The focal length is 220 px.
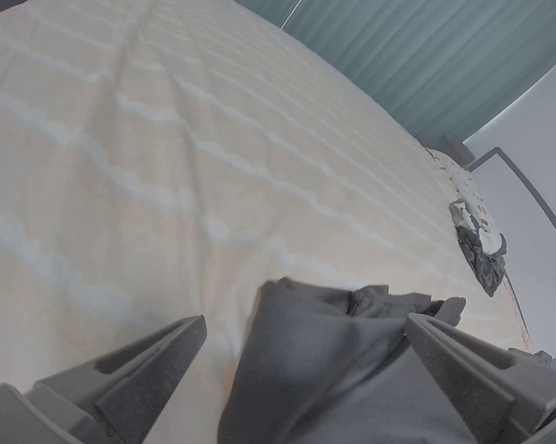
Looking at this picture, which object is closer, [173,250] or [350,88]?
[173,250]

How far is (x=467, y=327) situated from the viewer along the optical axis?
297 millimetres

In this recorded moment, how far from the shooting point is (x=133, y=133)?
0.495 ft

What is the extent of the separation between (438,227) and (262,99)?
509 mm

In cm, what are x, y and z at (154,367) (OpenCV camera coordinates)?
(-4.0, 4.6, 5.7)

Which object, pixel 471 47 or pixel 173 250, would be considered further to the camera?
pixel 471 47

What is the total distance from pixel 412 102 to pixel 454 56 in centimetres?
47.0

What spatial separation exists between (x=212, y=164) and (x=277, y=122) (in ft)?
0.472

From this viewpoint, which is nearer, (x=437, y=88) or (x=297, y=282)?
(x=297, y=282)

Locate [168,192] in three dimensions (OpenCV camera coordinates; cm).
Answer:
(-7.8, -2.1, 14.7)

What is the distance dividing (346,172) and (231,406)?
314 mm

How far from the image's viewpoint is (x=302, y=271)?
6.92 inches

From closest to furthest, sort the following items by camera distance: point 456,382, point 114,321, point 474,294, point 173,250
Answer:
point 456,382 < point 114,321 < point 173,250 < point 474,294

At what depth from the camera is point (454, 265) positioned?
0.402 m

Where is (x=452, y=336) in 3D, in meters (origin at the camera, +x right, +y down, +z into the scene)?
(0.063, 0.044, 0.059)

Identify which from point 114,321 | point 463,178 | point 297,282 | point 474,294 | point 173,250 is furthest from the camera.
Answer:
point 463,178

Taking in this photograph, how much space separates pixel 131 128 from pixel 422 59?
1729 millimetres

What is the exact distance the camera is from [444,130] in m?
1.398

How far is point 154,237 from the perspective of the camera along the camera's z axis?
0.127 m

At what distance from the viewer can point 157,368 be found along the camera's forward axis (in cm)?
5.8

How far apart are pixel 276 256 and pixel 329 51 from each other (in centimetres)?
152.8

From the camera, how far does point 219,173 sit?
183mm

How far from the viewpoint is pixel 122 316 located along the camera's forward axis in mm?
95
